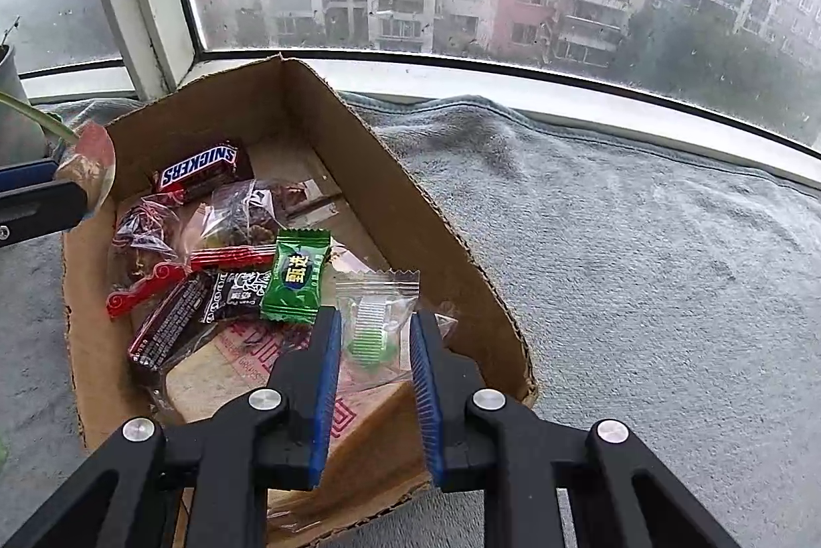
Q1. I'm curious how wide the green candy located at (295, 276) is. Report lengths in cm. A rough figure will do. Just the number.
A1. 2

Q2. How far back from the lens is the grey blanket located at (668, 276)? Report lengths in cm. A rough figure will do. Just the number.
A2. 22

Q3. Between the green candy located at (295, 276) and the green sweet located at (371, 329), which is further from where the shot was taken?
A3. green candy

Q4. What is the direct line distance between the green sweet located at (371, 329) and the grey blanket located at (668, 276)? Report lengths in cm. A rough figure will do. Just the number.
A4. 21

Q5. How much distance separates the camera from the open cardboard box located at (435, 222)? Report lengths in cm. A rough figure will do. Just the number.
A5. 18

